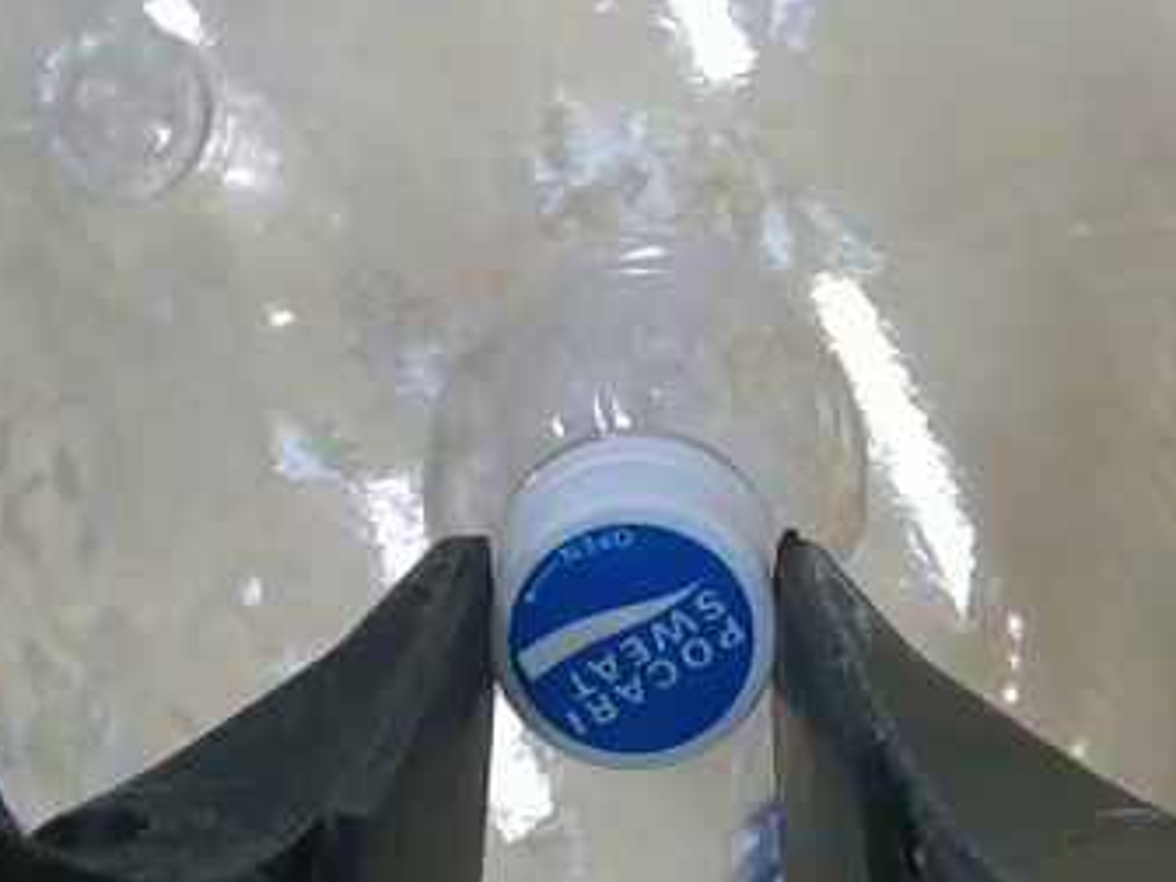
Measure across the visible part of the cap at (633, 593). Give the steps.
Physical size ≈ 3.4 cm
Edge pixels: (633, 435), (633, 764)
Apparent size = 764 − 435 = 329 px
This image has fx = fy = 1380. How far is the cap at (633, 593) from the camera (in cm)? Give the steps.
Depth = focal length × physical size ÷ apparent size = 1380 × 3.4 ÷ 329 = 14.3 cm
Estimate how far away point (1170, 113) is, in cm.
42.3
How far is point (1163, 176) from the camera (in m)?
0.423
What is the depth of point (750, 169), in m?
0.434
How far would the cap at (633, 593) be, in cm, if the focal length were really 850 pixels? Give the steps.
Depth = focal length × physical size ÷ apparent size = 850 × 3.4 ÷ 329 = 8.8 cm
